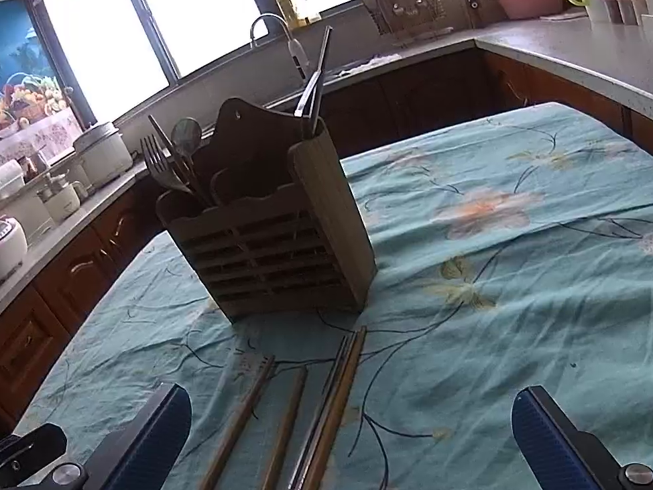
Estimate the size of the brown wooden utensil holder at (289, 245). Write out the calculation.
Actual size ~ 12.8 cm
Opposite edges: (239, 165), (306, 309)
Size in pixels = sqrt((306 - 239)**2 + (309 - 165)**2) = 159 px
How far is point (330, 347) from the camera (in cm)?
29.5
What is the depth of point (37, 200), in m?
1.470
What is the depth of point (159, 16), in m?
1.732
